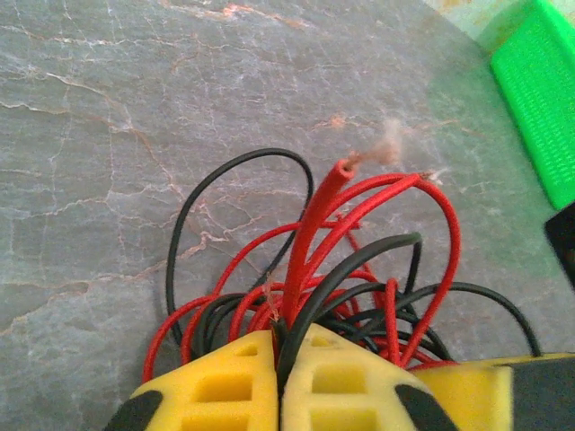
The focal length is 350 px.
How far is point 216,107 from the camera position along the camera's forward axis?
210mm

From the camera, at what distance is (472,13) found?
55.8 centimetres

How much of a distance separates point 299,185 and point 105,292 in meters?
0.125

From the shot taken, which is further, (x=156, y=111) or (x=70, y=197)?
(x=156, y=111)

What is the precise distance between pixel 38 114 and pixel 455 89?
45.1 centimetres

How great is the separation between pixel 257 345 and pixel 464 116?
0.434 m

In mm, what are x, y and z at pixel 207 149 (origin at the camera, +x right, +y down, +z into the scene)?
(-42, -37, 193)

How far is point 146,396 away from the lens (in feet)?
0.201

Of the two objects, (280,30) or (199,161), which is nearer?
(199,161)

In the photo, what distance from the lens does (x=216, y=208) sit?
7.13 inches

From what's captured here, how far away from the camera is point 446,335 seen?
0.776ft

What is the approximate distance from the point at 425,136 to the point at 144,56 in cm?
26.2

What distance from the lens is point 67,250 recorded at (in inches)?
5.36

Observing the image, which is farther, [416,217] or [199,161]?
[416,217]

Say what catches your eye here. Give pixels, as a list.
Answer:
- cables (358, 242)

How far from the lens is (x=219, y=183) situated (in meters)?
0.188

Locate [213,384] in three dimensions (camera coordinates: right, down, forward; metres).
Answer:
(-0.014, 0.034, 0.071)

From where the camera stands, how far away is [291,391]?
0.062 meters
